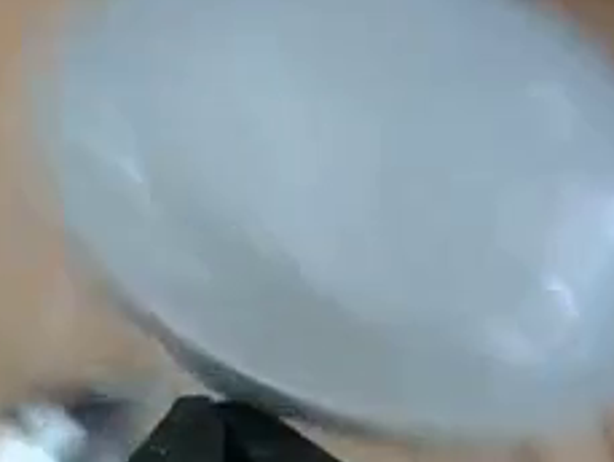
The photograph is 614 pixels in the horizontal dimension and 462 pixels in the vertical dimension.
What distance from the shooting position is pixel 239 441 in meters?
0.090

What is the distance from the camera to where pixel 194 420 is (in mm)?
94

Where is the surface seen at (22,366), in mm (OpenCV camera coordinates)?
(-90, 43, 263)

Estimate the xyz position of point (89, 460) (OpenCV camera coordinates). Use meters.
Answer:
(-0.065, 0.069, 0.252)

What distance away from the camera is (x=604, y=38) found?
540 mm

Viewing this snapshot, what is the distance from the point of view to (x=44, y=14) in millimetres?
380

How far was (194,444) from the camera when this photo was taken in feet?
0.286

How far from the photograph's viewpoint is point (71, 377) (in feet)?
0.877

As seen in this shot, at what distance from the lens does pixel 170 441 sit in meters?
0.088

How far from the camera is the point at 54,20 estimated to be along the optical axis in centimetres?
38.2

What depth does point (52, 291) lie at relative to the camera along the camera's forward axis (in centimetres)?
28.6
